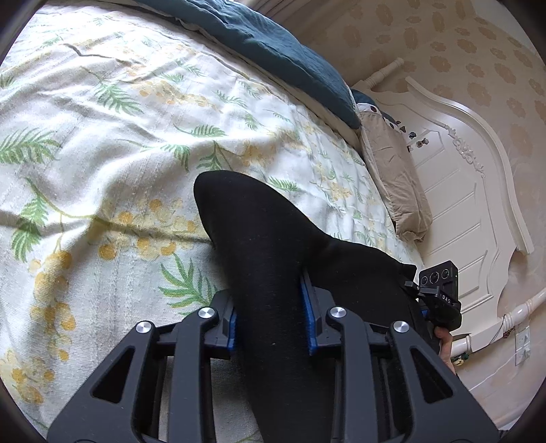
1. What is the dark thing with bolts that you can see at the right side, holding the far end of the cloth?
Another black robotic gripper
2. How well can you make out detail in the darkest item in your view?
Its folds are hard to see because it is so dark, though the lighter areas around it are clear.
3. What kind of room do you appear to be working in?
A bedroom
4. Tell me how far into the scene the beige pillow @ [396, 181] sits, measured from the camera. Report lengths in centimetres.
57.6 cm
